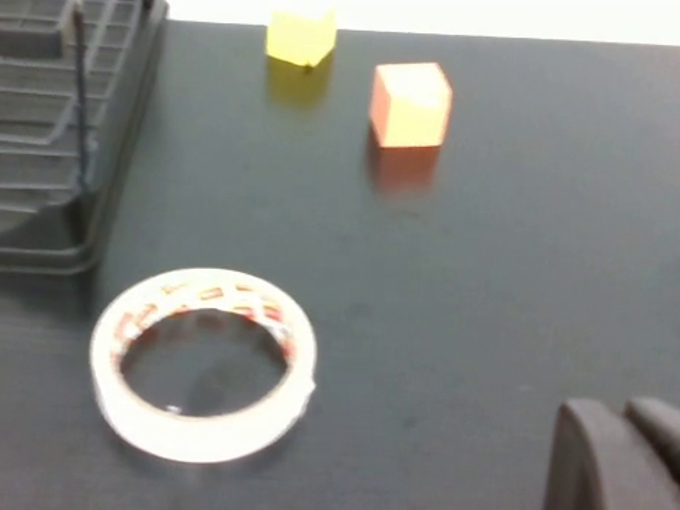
Any idea how wide the white tape roll near (170, 435) is (cm)? Just the number.

9.5

What distance separates the white tape roll near (170, 435) from the camera (cm)? Just the number.

35.8

